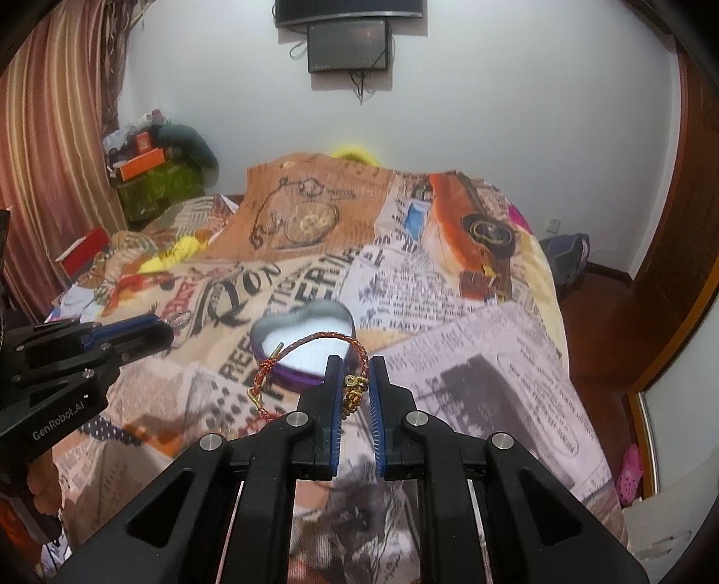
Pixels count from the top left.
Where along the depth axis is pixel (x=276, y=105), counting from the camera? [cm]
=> Around 120.4 centimeters
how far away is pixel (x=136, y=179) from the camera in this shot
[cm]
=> Around 111.5 centimeters
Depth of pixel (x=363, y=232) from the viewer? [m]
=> Around 0.535 meters
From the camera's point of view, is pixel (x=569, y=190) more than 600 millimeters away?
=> Yep
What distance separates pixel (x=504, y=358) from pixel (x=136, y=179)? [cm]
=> Around 177.3 centimeters
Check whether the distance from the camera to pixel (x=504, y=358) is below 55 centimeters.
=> Yep
